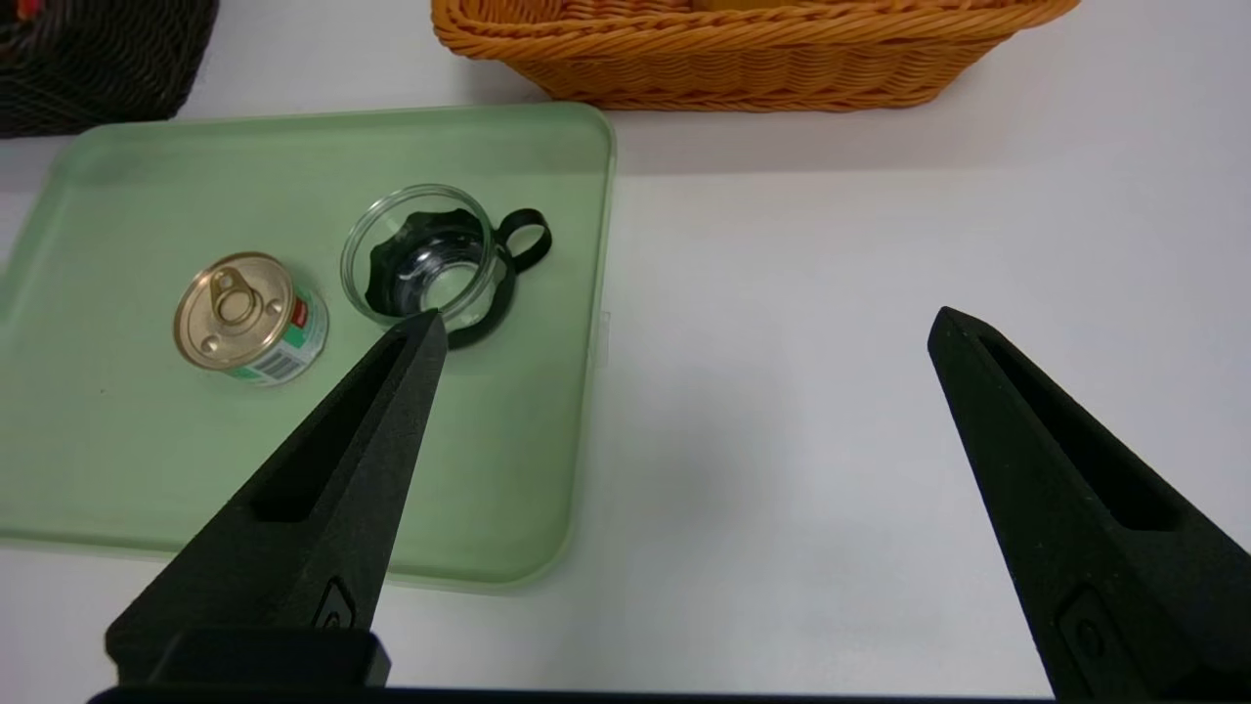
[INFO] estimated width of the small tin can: 7.4 centimetres
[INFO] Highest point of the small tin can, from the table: 3.8 centimetres
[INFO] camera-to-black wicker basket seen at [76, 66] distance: 36.2 centimetres
